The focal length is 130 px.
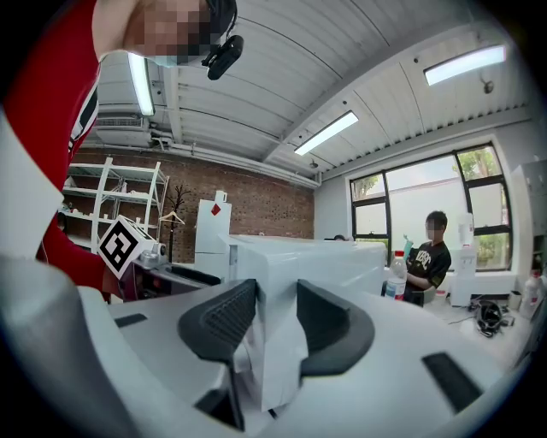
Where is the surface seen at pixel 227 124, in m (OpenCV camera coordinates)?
(-0.792, -1.580, 1.860)

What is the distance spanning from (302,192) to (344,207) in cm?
122.1

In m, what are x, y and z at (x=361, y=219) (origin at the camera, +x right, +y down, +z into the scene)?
(2.061, 0.056, 2.698)

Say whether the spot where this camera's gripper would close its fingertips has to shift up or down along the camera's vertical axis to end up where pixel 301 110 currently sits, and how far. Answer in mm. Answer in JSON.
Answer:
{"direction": "up", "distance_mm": 1625}

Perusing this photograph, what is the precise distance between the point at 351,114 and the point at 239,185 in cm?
236.8

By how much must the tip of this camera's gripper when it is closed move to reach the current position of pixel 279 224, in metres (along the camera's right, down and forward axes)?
(0.146, 0.131, 3.037)

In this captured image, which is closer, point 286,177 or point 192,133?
point 192,133

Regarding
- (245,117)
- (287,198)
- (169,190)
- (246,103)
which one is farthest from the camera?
(287,198)

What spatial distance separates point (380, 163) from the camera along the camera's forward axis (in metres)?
2.153

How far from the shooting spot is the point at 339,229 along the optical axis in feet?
9.729

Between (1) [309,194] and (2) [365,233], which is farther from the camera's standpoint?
(1) [309,194]

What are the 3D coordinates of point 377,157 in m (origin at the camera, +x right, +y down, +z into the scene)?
(2.143, -1.231, 2.126)

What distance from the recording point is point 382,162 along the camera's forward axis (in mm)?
2116

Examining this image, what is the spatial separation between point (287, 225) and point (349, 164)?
84.07 inches

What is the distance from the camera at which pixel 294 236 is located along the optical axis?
10.893 feet

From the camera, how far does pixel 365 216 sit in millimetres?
2631

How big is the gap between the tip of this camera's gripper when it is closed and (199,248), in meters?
2.054

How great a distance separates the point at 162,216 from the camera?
6.374ft

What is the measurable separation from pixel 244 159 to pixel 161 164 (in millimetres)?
1671

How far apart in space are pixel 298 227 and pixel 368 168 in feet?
7.250

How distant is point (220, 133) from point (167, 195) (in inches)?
60.44

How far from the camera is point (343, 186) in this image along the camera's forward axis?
2.969 meters

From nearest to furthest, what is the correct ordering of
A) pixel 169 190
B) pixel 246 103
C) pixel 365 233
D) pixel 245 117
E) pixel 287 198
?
pixel 246 103 < pixel 245 117 < pixel 169 190 < pixel 365 233 < pixel 287 198

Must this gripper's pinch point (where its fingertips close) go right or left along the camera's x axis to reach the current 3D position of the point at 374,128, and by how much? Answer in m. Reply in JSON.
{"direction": "right", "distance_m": 1.714}

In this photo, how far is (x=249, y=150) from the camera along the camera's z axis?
2584mm

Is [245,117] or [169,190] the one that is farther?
[169,190]

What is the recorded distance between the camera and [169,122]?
1.597 metres
